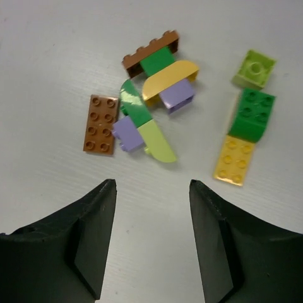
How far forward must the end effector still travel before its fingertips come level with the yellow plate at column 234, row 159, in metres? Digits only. 0.081
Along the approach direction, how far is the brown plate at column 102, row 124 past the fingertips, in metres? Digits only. 0.115
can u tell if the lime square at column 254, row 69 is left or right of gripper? right
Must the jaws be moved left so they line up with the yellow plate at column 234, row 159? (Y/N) N
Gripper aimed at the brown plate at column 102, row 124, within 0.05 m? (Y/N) N
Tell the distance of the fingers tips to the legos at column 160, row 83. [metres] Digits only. 0.131
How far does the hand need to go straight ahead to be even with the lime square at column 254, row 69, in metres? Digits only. 0.150
